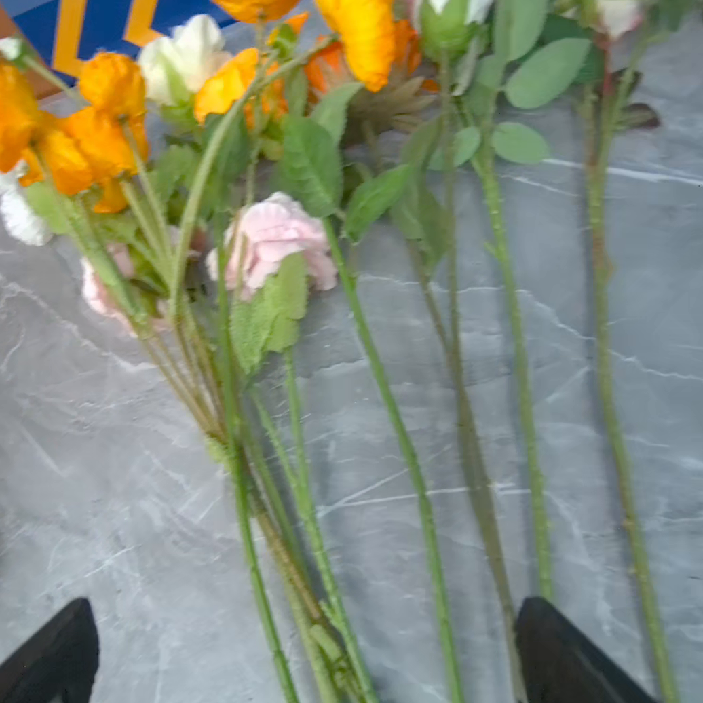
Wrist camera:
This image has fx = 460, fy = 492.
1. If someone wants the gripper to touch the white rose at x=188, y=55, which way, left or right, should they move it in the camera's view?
left
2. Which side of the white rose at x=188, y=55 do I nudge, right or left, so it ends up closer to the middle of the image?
left
